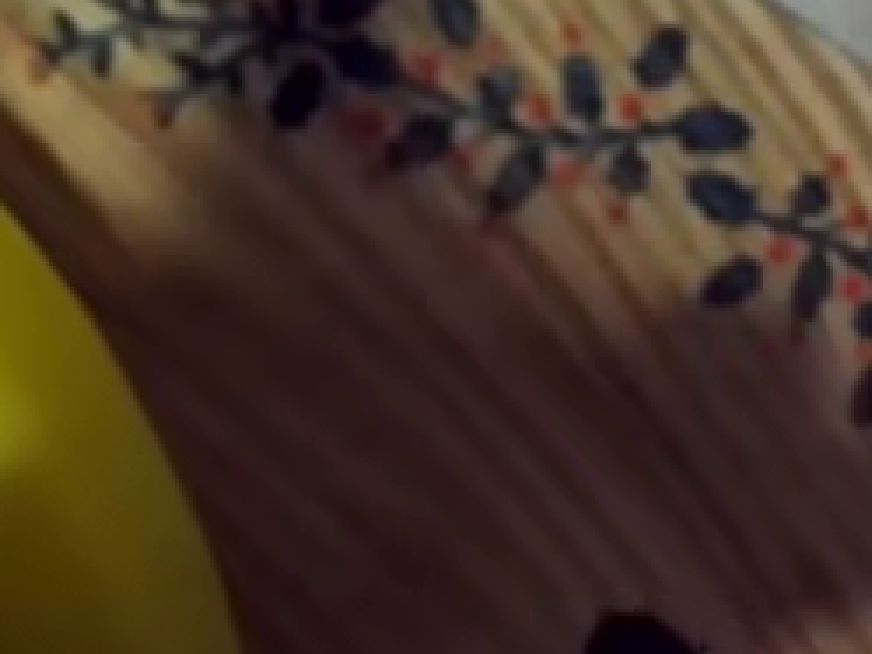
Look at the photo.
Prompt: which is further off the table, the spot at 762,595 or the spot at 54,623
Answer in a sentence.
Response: It's the spot at 54,623.

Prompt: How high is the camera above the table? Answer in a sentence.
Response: It's 0.145 m up.

